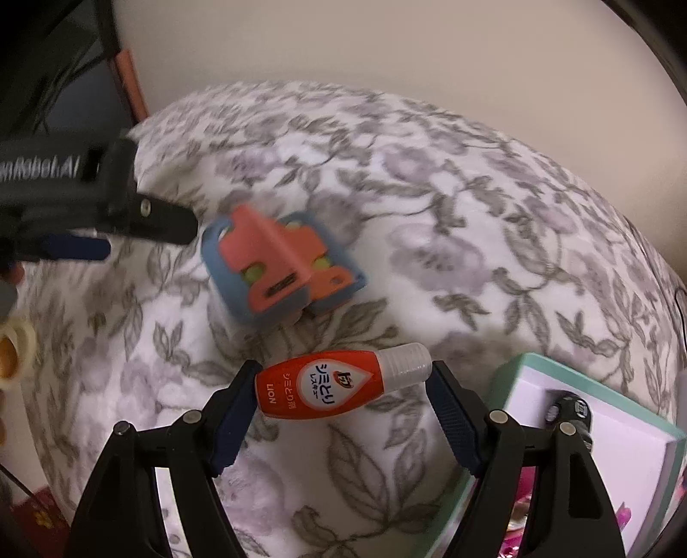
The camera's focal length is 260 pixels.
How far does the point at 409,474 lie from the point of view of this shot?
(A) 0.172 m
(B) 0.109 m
B
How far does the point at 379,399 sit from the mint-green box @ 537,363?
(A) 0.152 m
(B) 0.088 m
B
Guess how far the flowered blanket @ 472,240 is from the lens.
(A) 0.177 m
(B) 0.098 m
A
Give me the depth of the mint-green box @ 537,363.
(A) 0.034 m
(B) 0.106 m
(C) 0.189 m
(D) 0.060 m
B
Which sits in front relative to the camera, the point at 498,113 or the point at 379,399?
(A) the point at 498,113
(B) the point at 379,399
B
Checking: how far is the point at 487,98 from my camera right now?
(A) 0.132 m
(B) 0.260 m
B
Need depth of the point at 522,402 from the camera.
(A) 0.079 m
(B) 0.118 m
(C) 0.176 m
B
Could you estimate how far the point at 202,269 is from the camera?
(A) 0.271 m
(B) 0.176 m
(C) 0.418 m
B
